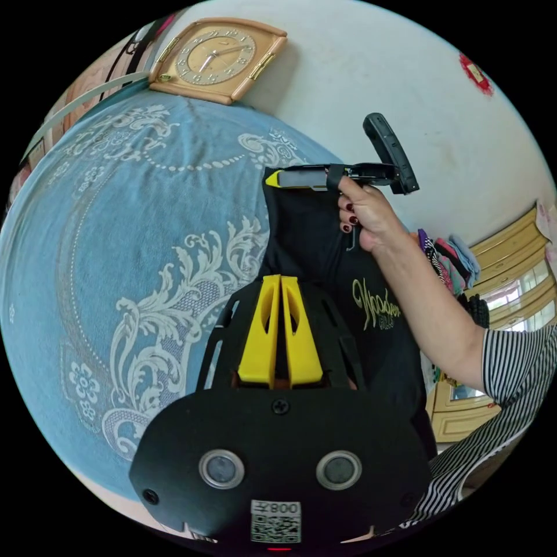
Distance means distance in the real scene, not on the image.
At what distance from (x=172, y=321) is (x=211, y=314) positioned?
57mm

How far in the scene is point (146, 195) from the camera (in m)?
0.21

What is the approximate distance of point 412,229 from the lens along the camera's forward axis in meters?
1.26

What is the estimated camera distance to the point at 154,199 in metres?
0.22

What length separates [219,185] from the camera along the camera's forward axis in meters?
0.30

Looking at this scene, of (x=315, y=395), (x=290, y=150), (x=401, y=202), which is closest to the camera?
(x=315, y=395)

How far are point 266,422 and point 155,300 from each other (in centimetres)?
22.3

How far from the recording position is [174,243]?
225 mm

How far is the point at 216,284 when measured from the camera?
0.800ft

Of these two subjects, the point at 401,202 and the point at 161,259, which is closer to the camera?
the point at 161,259

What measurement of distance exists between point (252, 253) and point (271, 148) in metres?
0.45

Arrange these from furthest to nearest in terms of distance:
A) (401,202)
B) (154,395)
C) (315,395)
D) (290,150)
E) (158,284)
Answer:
(401,202), (290,150), (158,284), (154,395), (315,395)

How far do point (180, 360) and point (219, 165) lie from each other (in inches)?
16.30

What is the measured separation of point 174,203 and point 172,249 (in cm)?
9.7

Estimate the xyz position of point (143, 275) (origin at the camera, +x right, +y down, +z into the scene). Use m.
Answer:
(-0.197, -0.011, 0.186)

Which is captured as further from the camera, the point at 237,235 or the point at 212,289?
the point at 237,235

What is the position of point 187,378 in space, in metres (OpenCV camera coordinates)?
(-0.123, 0.126, 0.173)

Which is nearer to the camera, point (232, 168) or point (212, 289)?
point (212, 289)

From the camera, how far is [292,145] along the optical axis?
21.35 inches

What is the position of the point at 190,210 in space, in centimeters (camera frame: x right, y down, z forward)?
(-16.4, -13.3, 25.5)

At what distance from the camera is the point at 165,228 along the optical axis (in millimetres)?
222

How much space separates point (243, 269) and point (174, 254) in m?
0.12

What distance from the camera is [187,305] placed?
0.690 feet
